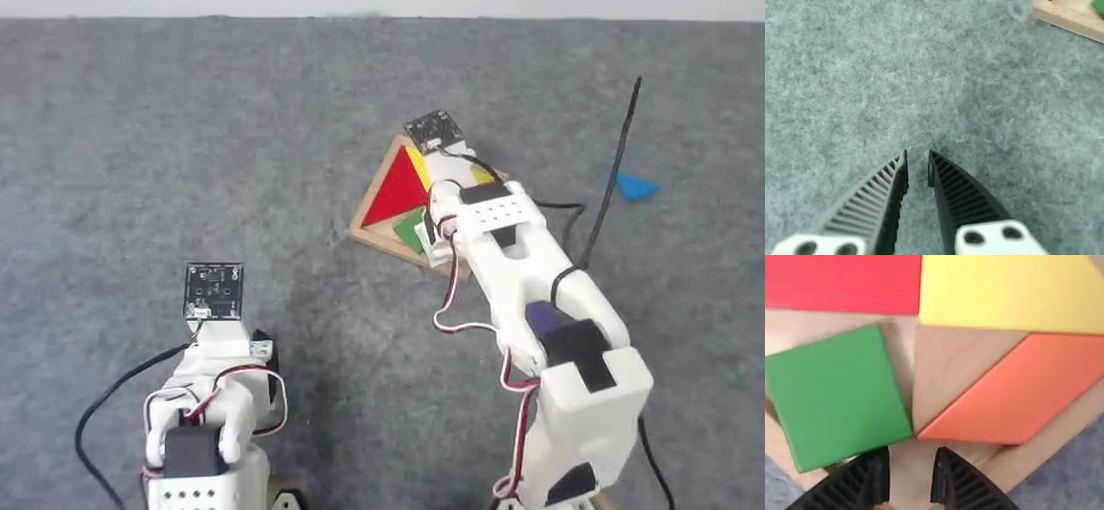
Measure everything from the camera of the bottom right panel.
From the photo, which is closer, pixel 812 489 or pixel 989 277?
pixel 812 489

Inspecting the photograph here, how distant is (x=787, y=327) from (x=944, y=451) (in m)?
0.068

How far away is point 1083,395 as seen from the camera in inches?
5.12

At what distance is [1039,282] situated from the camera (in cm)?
12.3

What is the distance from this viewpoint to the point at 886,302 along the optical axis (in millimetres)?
118

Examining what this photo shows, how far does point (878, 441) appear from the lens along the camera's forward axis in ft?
0.392

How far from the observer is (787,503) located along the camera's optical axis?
5.11 inches

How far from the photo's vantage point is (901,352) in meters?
0.127

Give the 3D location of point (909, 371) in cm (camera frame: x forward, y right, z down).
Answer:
(12.8, -0.9, -0.4)

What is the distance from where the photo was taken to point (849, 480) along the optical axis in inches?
4.15

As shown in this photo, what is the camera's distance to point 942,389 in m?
0.126

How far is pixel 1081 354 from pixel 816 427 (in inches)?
3.58

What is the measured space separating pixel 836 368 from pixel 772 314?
0.030 meters

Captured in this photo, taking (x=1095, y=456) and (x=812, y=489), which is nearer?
(x=812, y=489)

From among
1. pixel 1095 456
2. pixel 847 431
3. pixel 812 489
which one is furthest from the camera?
pixel 1095 456

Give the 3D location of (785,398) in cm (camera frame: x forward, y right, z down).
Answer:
(11.5, -4.8, 0.5)

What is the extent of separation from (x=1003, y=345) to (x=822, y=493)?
7.4cm

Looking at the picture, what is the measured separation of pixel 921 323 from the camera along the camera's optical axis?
0.122m

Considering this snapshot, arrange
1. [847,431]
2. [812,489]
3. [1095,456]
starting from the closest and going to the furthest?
[812,489] → [847,431] → [1095,456]

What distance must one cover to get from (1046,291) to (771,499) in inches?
4.72

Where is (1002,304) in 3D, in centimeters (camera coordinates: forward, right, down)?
(12.3, 2.2, -2.5)

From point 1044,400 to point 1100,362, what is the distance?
0.072ft
